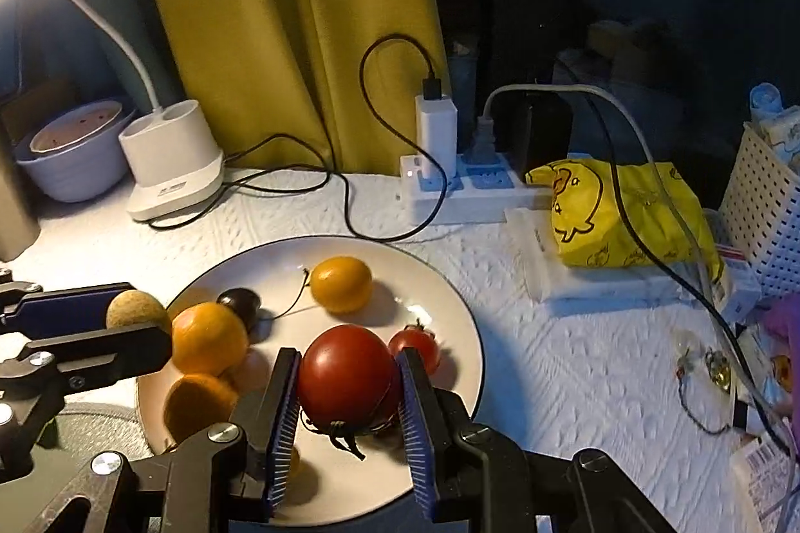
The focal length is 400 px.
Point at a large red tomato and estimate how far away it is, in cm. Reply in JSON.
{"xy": [345, 372], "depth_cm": 10.1}
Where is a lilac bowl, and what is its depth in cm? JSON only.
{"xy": [73, 152], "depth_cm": 30.8}
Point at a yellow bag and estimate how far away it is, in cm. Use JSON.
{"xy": [650, 213], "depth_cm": 19.1}
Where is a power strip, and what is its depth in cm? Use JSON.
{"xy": [456, 187], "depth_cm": 29.2}
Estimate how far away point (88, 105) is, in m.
0.389
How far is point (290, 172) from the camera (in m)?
0.383
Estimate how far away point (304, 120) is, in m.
0.354
